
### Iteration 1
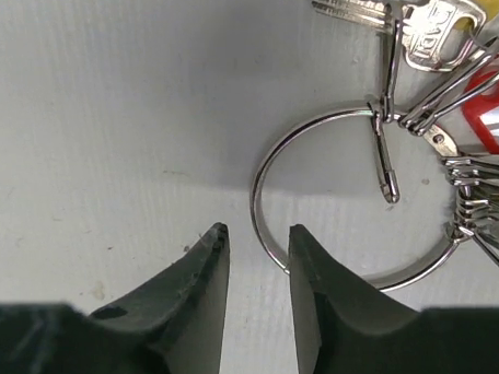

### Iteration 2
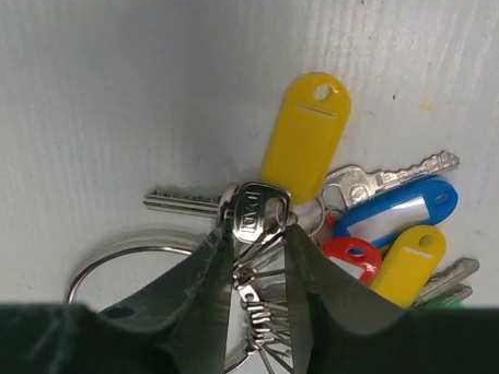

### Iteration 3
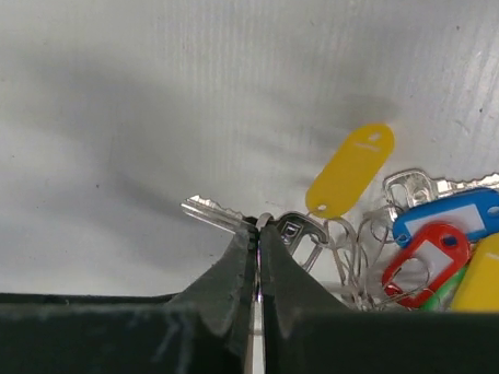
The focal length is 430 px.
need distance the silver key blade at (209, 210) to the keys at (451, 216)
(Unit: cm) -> 10.3
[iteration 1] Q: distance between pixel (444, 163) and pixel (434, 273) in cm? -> 5.1
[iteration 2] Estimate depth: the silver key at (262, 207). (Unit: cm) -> 15.6
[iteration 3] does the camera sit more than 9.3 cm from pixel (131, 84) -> Yes.
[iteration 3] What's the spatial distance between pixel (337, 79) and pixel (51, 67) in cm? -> 15.3
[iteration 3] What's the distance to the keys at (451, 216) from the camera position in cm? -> 17.7
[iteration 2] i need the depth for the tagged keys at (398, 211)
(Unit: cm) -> 15.9
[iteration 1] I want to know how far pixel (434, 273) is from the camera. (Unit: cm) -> 17.7
